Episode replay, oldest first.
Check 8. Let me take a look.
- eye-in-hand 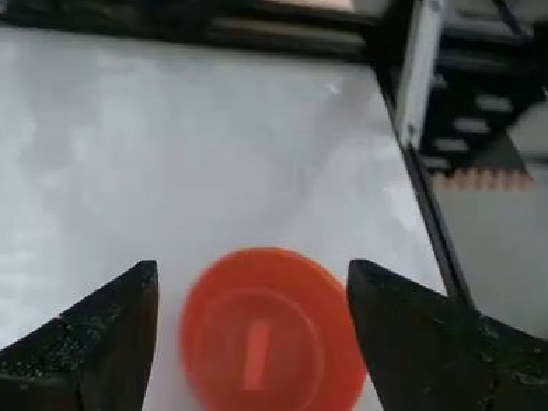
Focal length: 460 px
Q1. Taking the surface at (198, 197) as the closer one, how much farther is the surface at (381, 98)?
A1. Around 14.1 cm.

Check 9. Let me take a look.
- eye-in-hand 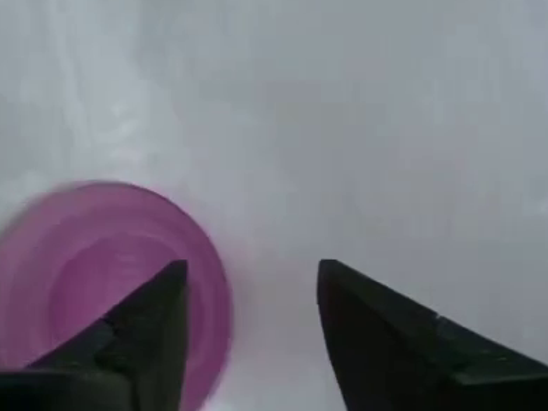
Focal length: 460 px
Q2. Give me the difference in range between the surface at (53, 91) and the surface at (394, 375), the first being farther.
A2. Around 18.2 cm.

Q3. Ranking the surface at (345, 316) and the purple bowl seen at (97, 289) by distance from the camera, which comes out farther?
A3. The purple bowl seen at (97, 289).

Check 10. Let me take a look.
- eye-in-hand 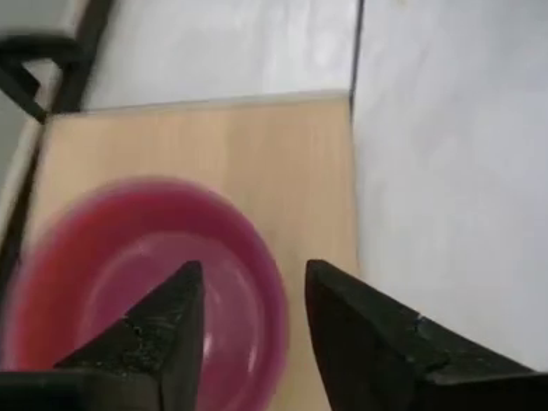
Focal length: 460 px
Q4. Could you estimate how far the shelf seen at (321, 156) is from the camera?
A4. Around 25.8 cm.

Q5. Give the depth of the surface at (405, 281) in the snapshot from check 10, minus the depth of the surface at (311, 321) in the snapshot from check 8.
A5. -4.7 cm.

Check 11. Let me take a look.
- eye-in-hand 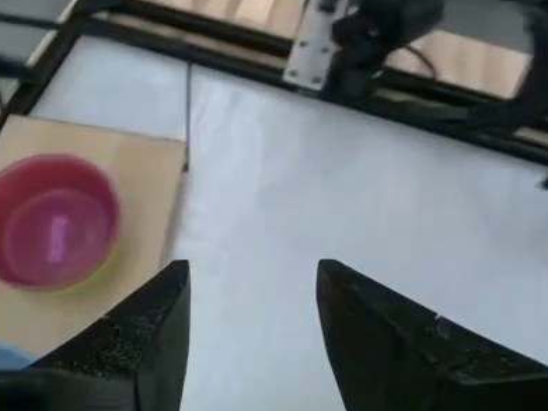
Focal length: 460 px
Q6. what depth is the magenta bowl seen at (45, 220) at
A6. Around 39.1 cm.

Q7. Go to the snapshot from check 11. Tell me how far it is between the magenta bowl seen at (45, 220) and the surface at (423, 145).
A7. Around 45.4 cm.

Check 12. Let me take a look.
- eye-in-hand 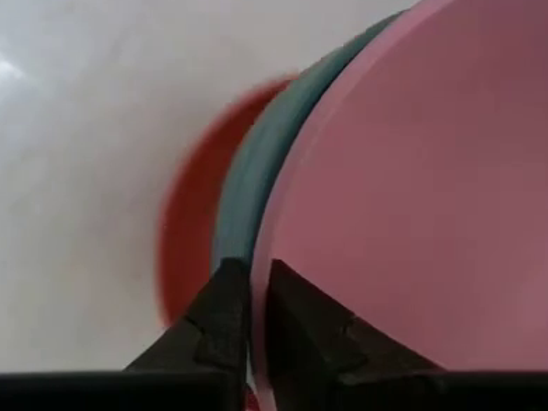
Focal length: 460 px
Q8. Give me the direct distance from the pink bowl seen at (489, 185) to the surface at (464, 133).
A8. Around 1.9 cm.

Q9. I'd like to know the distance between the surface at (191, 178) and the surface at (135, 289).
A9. Around 6.8 cm.

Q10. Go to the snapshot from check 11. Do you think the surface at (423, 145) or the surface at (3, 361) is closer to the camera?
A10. The surface at (3, 361).

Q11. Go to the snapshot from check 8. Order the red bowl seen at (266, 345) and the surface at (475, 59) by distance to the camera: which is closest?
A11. The red bowl seen at (266, 345).

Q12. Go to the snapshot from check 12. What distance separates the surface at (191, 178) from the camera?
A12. Around 24.7 cm.

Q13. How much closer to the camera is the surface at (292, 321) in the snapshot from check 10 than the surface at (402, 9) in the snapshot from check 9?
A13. 4.2 cm.

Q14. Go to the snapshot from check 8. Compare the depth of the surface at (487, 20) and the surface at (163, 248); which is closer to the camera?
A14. The surface at (163, 248).

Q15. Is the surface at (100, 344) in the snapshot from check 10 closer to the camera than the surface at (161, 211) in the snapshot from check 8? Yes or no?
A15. Yes.

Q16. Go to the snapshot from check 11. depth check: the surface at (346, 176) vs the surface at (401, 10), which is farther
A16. The surface at (346, 176).

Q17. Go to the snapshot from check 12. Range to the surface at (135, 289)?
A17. Around 23.9 cm.

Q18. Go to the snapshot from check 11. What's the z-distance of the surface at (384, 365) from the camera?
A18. Around 7.6 cm.

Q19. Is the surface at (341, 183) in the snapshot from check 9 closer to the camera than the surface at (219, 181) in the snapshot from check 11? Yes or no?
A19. Yes.

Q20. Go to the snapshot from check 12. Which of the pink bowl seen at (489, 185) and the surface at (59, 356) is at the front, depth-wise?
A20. The pink bowl seen at (489, 185).

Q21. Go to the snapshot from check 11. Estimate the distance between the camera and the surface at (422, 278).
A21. Around 51.1 cm.

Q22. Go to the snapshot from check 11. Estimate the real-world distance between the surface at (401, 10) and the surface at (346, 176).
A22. Around 18.6 cm.

